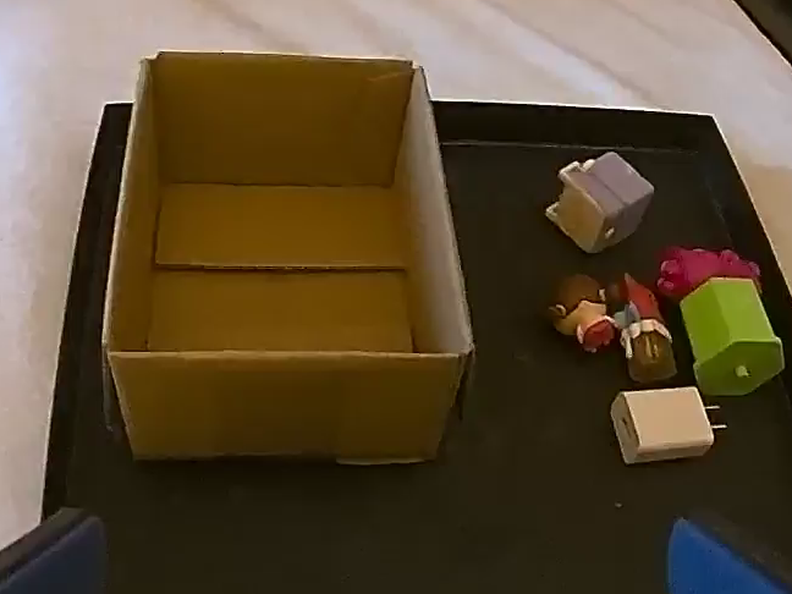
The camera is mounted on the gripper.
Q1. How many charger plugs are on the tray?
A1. There is one charger plug.

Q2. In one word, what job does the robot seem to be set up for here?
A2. Packing

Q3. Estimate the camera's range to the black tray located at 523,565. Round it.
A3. 17 in

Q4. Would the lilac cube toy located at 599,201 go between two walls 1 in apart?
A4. no

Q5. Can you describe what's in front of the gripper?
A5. An open, empty cardboard box sits on the left of a black tray, with small colorful toys and a white charger plug to its right. The tray rests on a pale surface, and blue-tipped gripper fingers show at the bottom corners.

